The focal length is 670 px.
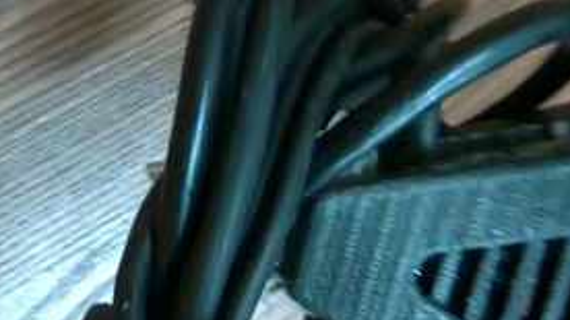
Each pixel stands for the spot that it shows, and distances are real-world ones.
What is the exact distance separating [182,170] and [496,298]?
4.5cm

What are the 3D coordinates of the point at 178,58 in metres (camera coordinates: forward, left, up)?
(0.201, 0.033, 0.031)

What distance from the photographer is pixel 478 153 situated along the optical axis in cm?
9.8

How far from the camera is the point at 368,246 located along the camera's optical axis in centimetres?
9.4

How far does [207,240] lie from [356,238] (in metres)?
0.022

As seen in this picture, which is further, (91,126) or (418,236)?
(91,126)

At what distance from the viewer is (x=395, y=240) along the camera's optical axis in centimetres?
9.3

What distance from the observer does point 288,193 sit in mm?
88

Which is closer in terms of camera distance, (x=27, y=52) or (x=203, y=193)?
(x=203, y=193)

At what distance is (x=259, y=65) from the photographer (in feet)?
0.278

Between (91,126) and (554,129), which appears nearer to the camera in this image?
(554,129)

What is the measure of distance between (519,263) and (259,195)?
35 millimetres

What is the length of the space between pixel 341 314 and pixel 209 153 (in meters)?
0.030

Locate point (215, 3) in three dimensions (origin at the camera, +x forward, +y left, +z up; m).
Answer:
(0.085, 0.009, 0.020)

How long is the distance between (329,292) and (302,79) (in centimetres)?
2.9

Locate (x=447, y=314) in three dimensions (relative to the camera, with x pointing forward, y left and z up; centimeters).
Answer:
(9.5, -2.1, -2.0)

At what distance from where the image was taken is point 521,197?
0.091 meters

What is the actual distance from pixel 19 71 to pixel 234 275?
0.399 feet

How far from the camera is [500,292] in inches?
3.74

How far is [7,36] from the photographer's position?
0.173 m

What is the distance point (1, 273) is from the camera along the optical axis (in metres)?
0.196
